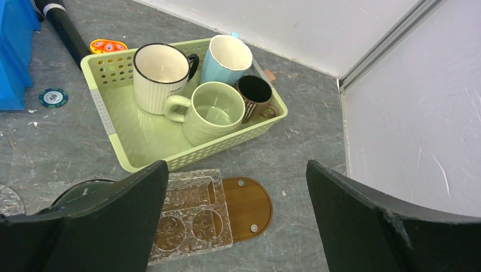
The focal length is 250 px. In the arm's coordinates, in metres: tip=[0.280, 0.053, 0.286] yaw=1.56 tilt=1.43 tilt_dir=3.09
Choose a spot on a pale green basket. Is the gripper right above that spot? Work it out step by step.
Pale green basket: pixel (146, 136)
Going straight down, the gripper lands at: (194, 221)
Gap right in the picture ≈ -0.086 m
Gap up in the picture ≈ 0.157 m
Picture right, in the arm's axes = (cos(yaw), sin(yaw)) = (cos(1.56), sin(1.56)) = (0.011, 1.000)
Picture up, in the arm's axes = (-sin(yaw), cos(yaw)) = (-1.000, 0.011)
Move = gap right × picture right + gap up × picture up = -0.086 × (0.011, 1.000) + 0.157 × (-1.000, 0.011) = (-0.158, -0.084) m
Target = tip + move = (0.280, 0.053) + (-0.158, -0.084) = (0.122, -0.031) m
Distance to move = √((-0.158)² + (-0.084)²) = 0.179 m
Lined up (within 0.02 m)? 0.179 ≥ 0.02, so no
